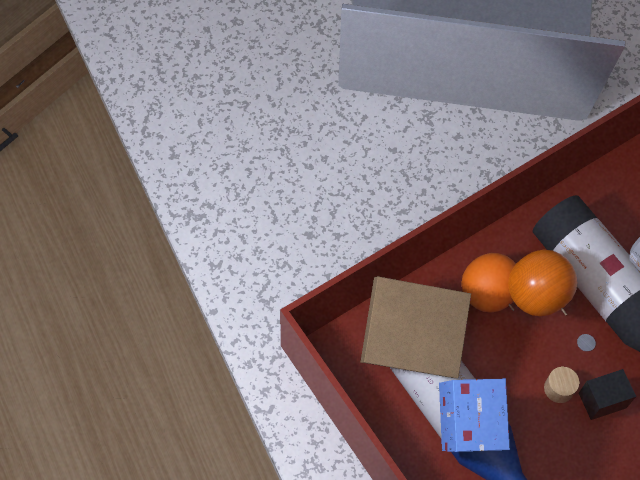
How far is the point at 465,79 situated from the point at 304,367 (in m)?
0.456

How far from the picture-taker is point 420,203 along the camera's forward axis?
1.564 metres

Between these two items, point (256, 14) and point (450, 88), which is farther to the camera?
point (256, 14)

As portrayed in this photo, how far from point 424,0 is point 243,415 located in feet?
2.959

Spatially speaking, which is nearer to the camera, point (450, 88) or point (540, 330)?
point (540, 330)

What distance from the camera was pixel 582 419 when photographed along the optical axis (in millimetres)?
1431

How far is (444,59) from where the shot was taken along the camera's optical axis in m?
1.514

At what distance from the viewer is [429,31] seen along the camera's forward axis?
1.450 meters

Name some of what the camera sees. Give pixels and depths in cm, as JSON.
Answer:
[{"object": "coin", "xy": [586, 342], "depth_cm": 147.4}, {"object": "block", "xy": [607, 394], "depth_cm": 139.8}]

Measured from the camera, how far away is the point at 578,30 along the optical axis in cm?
168.2

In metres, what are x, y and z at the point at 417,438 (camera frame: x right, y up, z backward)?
(0.120, -0.243, -1.416)

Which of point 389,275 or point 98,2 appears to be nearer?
point 389,275

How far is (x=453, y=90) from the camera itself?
1.594 metres

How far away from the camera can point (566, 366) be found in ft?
4.795

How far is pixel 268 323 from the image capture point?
148.1 centimetres

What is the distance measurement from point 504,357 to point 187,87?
58.4cm

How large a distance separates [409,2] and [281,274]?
0.472 meters

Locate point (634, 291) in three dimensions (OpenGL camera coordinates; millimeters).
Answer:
(388, -64, -1426)
